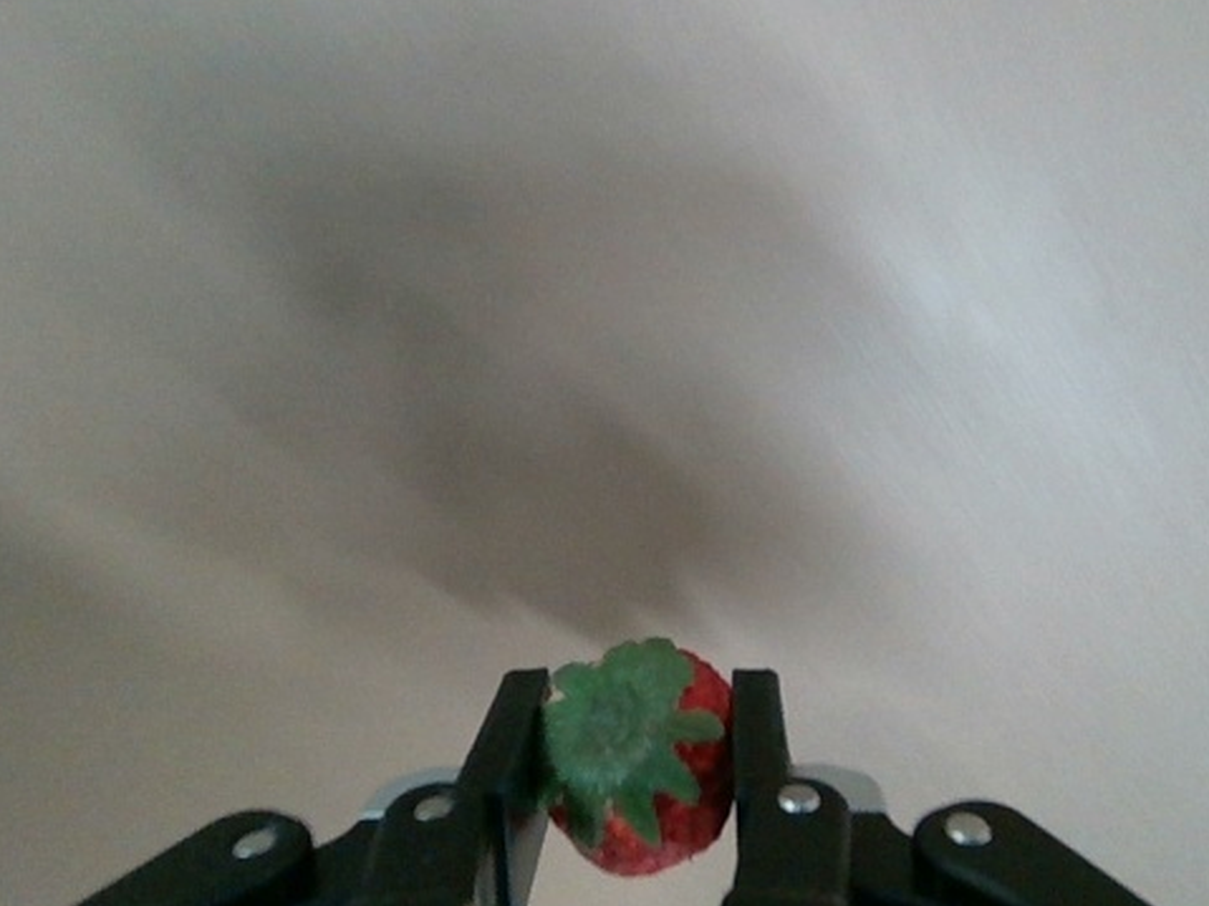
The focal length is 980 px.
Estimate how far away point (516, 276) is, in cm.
19.2
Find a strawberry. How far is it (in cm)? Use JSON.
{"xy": [634, 717], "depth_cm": 13.3}
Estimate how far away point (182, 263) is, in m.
0.193
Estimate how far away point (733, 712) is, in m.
0.144
